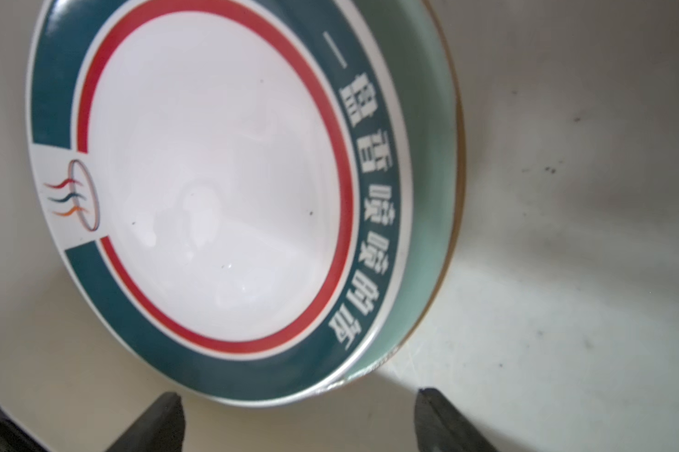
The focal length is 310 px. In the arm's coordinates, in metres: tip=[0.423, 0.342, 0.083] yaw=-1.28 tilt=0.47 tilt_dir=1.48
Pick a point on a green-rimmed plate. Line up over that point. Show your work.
Green-rimmed plate: at (213, 168)
Spot straight below the gripper: (328, 350)
Error right in the picture ≈ -0.057 m
Error up in the picture ≈ 0.061 m
Picture right, in the arm's axes = (cos(yaw), sin(yaw)) = (cos(-1.28), sin(-1.28)) = (0.287, -0.958)
Picture up, in the arm's axes = (-sin(yaw), cos(yaw)) = (0.958, 0.287)
Move = error right × picture right + error up × picture up = -0.057 × (0.287, -0.958) + 0.061 × (0.958, 0.287) = (0.042, 0.072) m
Target = tip + move = (0.423, 0.342) + (0.042, 0.072) = (0.465, 0.414) m
Distance to move = √(0.042² + 0.072²) = 0.083 m
Lined up before the move (within 0.02 m)? 0.083 ≥ 0.02, so no
